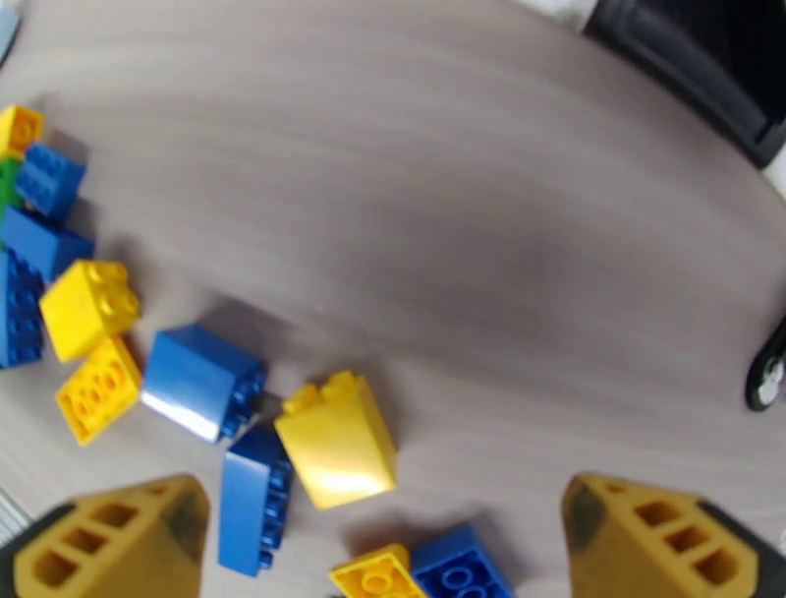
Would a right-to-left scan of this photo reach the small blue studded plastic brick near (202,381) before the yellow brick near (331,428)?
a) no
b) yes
a) no
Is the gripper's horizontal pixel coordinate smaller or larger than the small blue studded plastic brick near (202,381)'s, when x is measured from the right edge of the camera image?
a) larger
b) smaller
b) smaller
